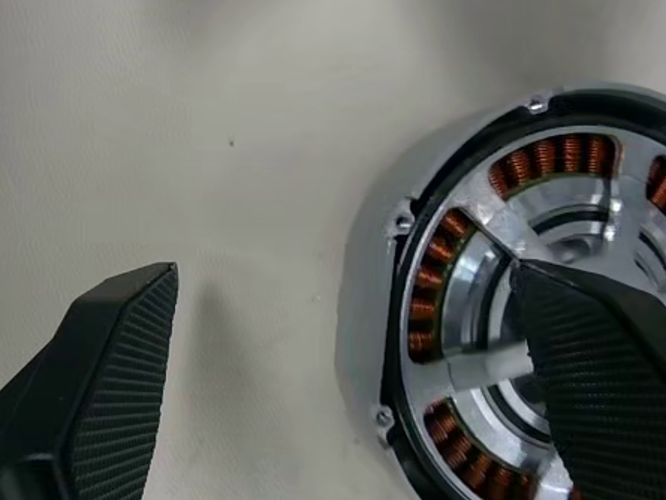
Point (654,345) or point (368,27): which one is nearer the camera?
point (654,345)
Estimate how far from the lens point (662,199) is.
approx. 4.6 inches
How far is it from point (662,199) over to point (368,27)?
approx. 2.6 inches
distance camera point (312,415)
approx. 4.8 inches
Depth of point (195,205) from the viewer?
approx. 4.6 inches
